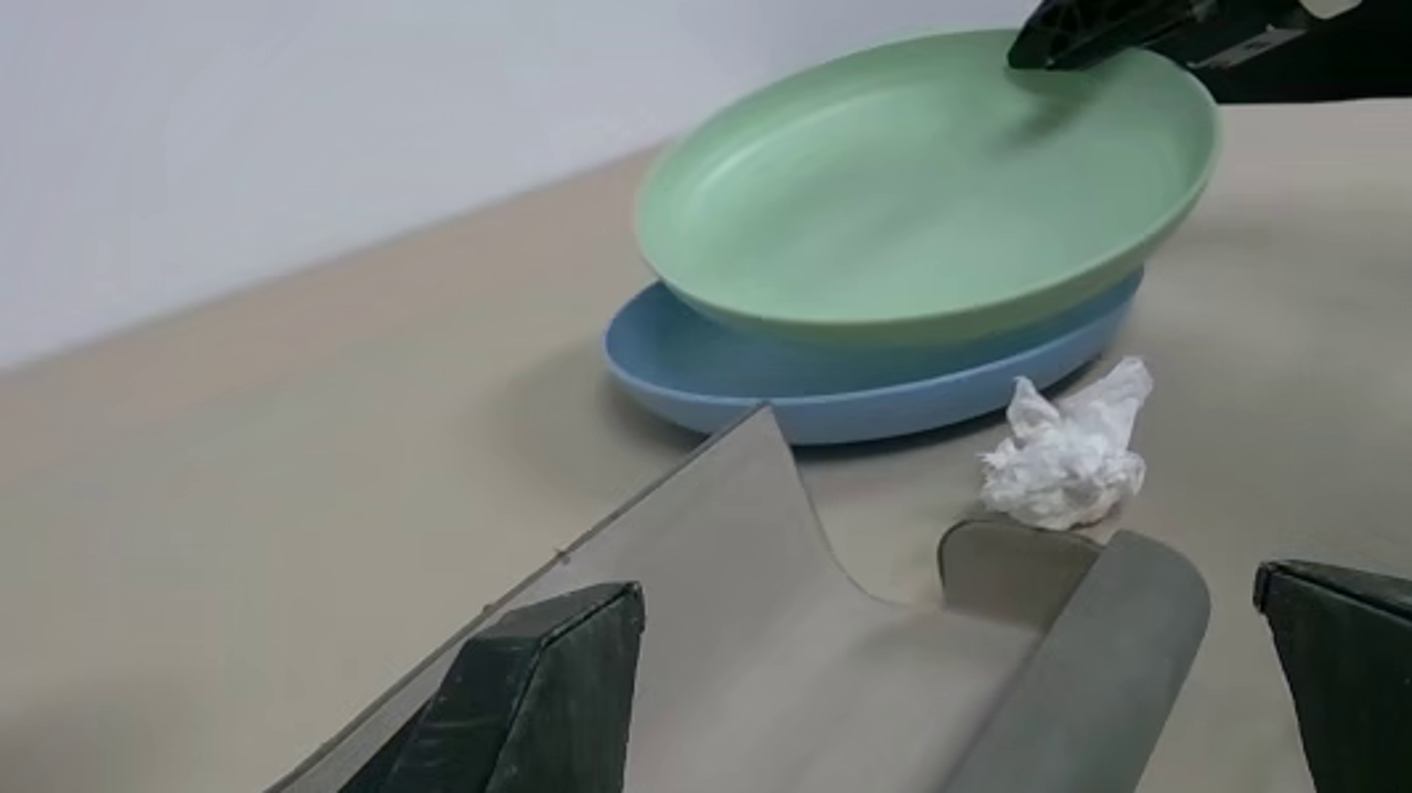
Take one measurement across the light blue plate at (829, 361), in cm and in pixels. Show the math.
Real size ≈ 15.9 cm
Opposite edges: (609, 368), (1097, 354)
Size in the image = √((1097 - 609)² + (368 - 354)²) = 488 px
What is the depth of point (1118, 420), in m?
0.270
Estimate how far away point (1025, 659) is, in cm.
21.3
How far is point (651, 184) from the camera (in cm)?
37.7
